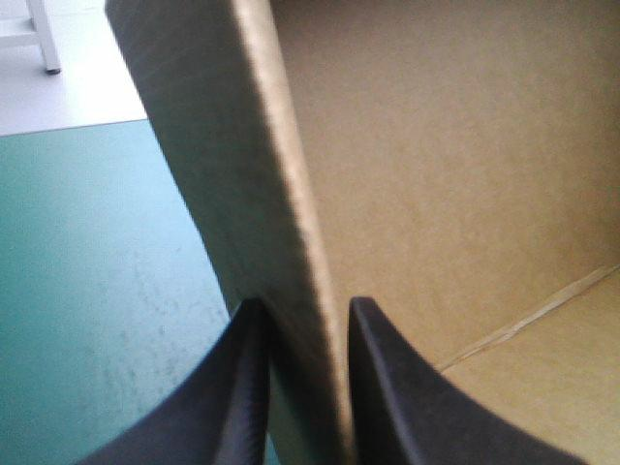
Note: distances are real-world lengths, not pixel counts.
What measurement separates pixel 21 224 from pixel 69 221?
3.6cm

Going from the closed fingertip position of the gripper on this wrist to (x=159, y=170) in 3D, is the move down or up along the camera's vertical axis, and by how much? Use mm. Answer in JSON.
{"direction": "up", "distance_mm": 69}

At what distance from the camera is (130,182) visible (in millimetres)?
465

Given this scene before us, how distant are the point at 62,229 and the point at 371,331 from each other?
0.39 m

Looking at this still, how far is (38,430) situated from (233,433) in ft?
1.04

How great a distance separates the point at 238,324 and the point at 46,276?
1.126ft

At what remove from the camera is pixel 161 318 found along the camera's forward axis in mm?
378

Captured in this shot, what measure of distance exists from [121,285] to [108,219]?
0.07 meters

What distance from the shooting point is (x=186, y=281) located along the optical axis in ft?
1.32

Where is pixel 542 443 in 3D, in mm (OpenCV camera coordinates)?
(30, 30, 61)

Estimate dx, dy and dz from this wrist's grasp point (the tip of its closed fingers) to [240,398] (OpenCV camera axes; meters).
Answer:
(-0.012, 0.000, -0.041)

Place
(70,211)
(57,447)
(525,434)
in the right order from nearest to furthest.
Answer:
(525,434) → (57,447) → (70,211)

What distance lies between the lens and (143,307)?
1.250ft

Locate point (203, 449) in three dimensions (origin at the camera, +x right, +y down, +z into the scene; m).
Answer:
(-0.013, 0.031, 0.061)

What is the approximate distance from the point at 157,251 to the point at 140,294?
0.04 metres

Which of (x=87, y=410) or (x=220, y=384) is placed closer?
(x=220, y=384)

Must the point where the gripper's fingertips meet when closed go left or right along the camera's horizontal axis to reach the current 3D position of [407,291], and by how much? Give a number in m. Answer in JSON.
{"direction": "right", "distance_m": 0.041}

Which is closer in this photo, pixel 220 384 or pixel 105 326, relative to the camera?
pixel 220 384

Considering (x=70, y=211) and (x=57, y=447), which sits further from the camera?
(x=70, y=211)

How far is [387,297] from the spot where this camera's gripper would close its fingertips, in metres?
0.09

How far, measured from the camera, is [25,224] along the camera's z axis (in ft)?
1.34

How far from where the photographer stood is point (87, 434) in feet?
1.04

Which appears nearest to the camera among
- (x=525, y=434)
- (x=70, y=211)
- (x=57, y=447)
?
(x=525, y=434)

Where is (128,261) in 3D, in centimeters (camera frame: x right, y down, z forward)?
(-15.0, 4.4, 40.6)

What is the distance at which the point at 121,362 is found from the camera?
1.151ft

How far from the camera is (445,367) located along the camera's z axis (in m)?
0.21

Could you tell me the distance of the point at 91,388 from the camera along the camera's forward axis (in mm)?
336
